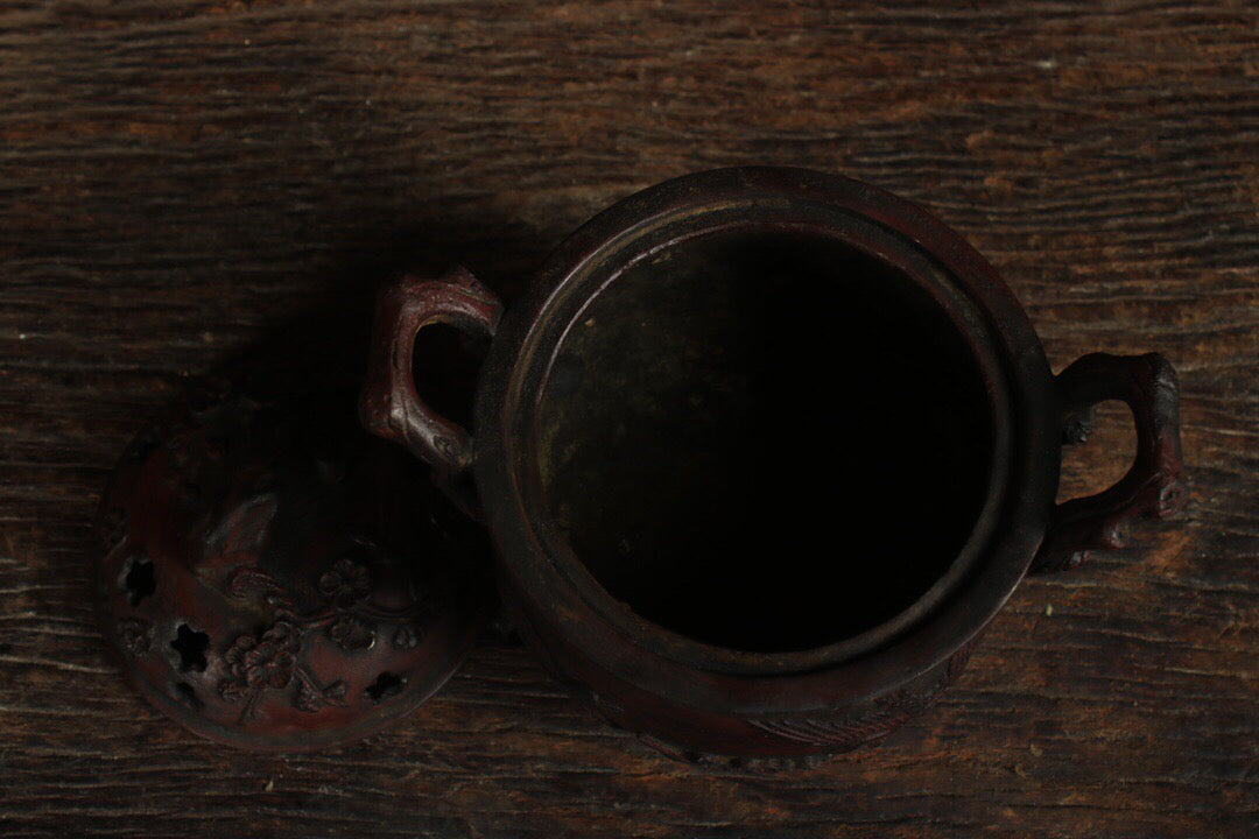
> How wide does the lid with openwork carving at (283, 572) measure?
87 mm
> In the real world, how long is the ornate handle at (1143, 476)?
43 mm
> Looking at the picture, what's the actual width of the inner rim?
92 mm
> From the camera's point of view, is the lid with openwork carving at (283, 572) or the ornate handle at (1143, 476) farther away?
the lid with openwork carving
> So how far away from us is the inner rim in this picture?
543 mm
